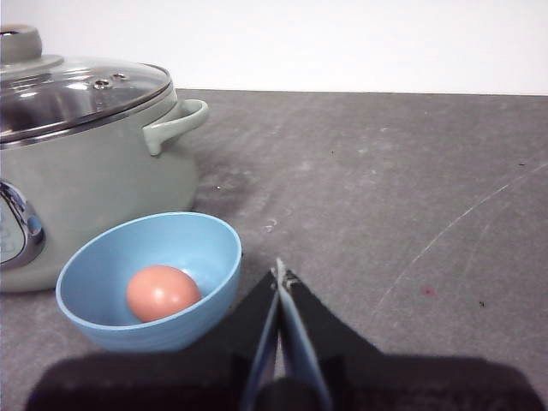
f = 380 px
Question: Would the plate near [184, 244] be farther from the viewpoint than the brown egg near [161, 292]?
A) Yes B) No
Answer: A) Yes

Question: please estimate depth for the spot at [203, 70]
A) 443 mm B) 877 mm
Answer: B) 877 mm

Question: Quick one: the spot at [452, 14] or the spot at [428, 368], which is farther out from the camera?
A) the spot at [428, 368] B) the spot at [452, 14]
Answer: B) the spot at [452, 14]

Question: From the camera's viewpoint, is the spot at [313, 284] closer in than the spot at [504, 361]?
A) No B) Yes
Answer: A) No

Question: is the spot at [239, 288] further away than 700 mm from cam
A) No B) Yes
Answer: A) No

